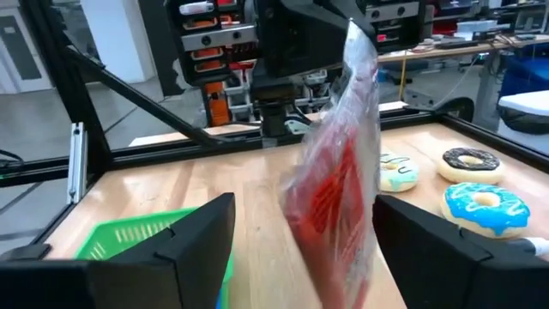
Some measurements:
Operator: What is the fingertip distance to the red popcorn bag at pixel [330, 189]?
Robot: 0.019 m
